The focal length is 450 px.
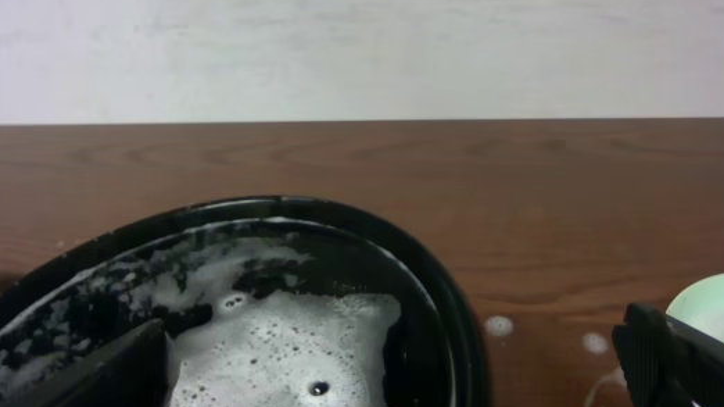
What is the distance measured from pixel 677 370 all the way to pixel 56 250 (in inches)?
19.12

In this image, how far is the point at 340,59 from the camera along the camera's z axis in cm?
57.7

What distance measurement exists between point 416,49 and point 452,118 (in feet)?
0.35

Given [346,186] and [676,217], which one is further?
[346,186]

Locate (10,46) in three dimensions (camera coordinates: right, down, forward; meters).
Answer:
(-0.492, -0.220, 0.641)

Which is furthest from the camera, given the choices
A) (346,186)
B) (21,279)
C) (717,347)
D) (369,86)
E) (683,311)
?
(369,86)

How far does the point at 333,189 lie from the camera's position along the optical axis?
47.8 cm

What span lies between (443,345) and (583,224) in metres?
0.19

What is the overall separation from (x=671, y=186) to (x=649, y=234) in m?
0.10

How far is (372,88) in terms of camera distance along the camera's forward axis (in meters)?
0.60

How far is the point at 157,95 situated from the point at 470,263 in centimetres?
50.7

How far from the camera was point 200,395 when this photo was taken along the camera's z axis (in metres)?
0.28

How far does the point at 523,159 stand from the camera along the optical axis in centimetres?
50.1

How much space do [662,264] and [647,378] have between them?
1.029 feet

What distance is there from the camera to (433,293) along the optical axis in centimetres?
32.7

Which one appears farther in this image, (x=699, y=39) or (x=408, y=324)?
(x=699, y=39)

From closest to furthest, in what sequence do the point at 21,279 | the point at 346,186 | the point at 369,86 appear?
the point at 21,279
the point at 346,186
the point at 369,86

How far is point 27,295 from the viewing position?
0.36 metres

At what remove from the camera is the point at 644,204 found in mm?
410

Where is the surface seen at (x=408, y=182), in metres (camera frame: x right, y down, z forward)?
(0.050, -0.023, 0.480)

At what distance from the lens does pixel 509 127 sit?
1.887ft

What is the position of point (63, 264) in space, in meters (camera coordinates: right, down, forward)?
(-0.242, 0.049, 0.378)

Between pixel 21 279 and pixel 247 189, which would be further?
pixel 247 189
